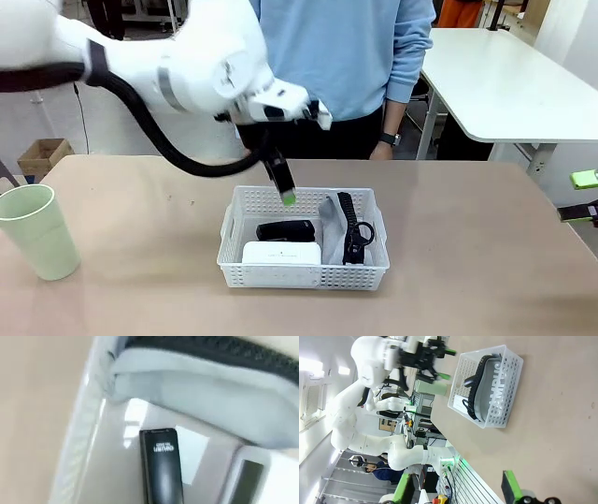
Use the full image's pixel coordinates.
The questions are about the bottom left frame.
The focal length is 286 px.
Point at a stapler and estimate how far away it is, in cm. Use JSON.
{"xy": [163, 497], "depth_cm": 24.8}
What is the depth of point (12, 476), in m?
0.275
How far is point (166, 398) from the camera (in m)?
0.245
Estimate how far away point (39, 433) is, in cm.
27.0
